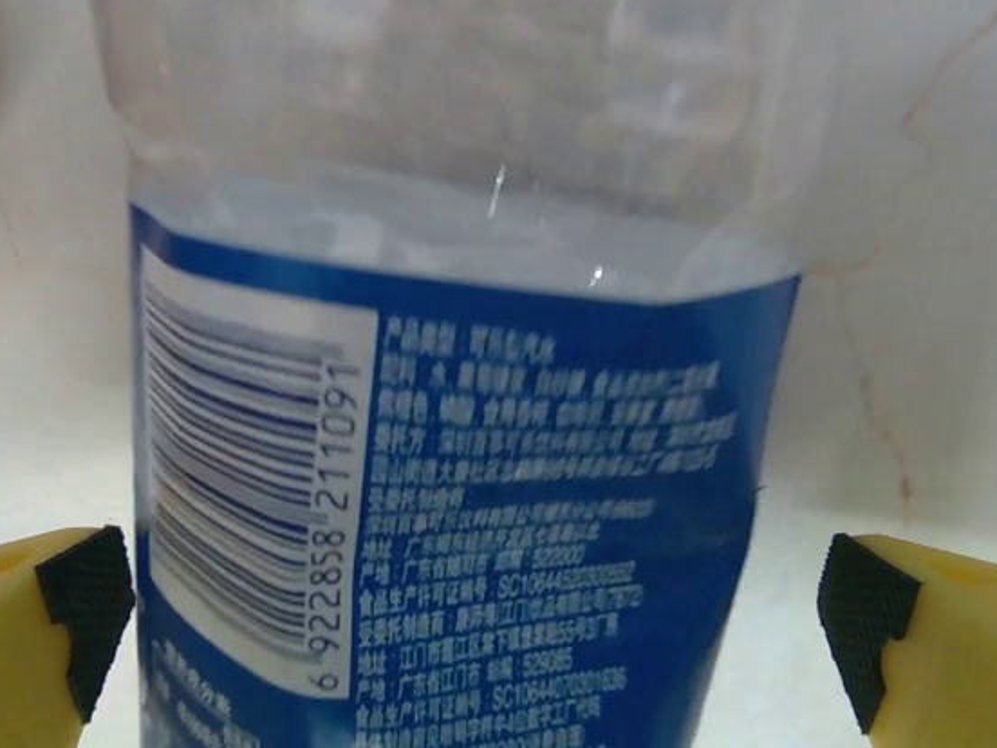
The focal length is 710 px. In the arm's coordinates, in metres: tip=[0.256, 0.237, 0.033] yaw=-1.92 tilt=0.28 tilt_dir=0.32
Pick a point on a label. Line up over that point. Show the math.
Label: at (447, 514)
Going straight down, the gripper lands at: (495, 501)
Offset right in the image ≈ 0.003 m
Offset up in the image ≈ 0.029 m
Image right, in the arm's axes = (cos(yaw), sin(yaw)) = (cos(-1.92), sin(-1.92)) = (-0.342, -0.940)
Image up, in the arm's axes = (-sin(yaw), cos(yaw)) = (0.940, -0.342)
Move = offset right × image right + offset up × image up = 0.003 × (-0.342, -0.940) + 0.029 × (0.940, -0.342) = (0.026, -0.013) m
New position = tip + move = (0.256, 0.237) + (0.026, -0.013) = (0.282, 0.224) m
Length of the move = √(0.026² + (-0.013)²) = 0.029 m
Lined up before the move (within 0.02 m)? 0.029 ≥ 0.02, so no
